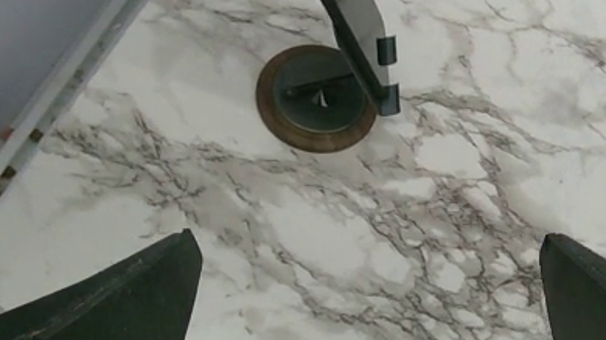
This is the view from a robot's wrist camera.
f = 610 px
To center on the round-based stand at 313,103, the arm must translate left.
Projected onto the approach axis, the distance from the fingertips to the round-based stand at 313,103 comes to 0.252 m.
